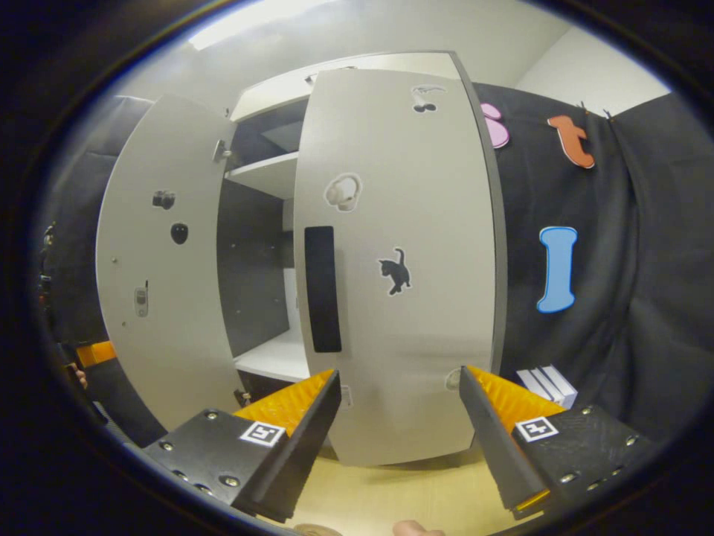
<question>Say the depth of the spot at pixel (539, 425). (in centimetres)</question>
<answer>About 5.1 centimetres</answer>
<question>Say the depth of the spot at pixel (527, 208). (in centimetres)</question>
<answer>About 56.9 centimetres</answer>
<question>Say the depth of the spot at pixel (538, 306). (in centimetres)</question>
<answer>About 58.3 centimetres</answer>
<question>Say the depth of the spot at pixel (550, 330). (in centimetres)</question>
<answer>About 57.3 centimetres</answer>
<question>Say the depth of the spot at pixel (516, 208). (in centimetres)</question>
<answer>About 58.0 centimetres</answer>
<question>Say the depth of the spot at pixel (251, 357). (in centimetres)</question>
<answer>About 49.2 centimetres</answer>
